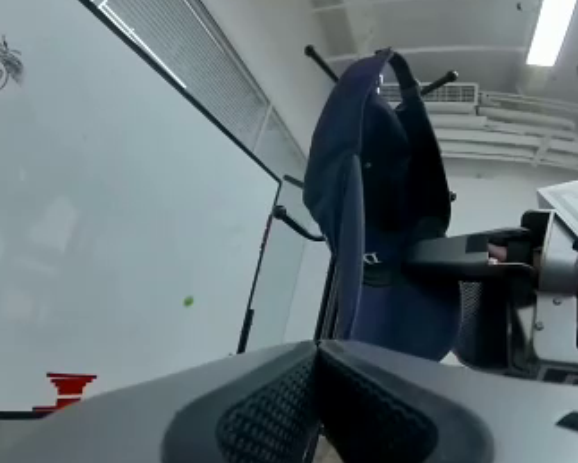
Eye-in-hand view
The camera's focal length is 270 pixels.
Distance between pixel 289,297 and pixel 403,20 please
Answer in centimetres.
About 250.8 cm.
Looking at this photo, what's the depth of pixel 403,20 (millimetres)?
About 1648 mm.
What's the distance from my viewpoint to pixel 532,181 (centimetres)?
About 192.4 cm.
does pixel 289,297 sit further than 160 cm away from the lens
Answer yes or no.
Yes.
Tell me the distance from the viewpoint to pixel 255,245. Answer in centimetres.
About 107.1 cm.
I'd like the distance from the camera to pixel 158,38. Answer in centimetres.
About 92.0 cm.
